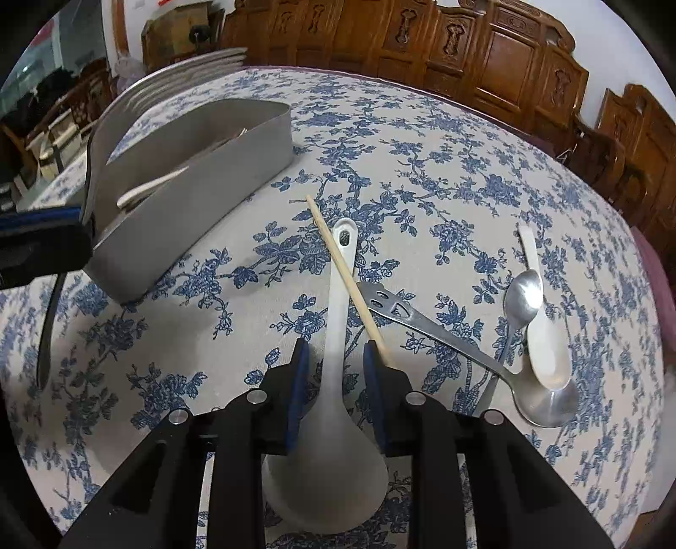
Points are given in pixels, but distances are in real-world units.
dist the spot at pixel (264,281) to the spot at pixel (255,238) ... 1.4 inches.
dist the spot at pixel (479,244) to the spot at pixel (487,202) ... 2.6 inches.
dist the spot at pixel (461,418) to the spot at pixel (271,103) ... 10.4 inches.
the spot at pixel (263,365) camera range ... 4.9 inches.
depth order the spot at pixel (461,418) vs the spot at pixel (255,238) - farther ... The spot at pixel (255,238).
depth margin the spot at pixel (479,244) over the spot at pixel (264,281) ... 1.1 inches.
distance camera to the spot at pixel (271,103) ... 7.6 inches.
